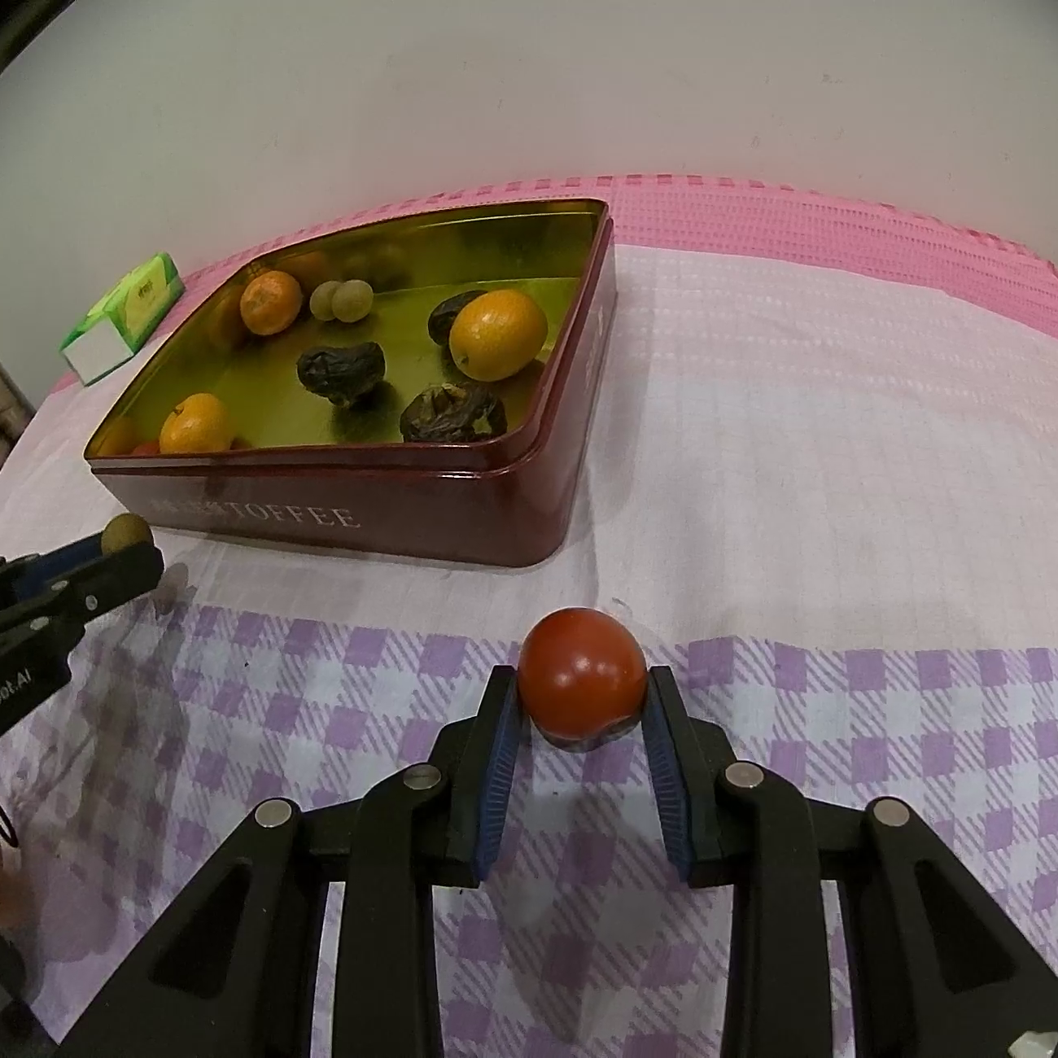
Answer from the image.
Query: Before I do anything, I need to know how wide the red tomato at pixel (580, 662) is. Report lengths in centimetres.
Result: 3.0 cm wide.
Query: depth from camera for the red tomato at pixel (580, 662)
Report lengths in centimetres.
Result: That's 10.8 cm.
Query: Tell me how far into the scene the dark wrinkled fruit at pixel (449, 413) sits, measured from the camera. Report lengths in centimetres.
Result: 16.0 cm, roughly.
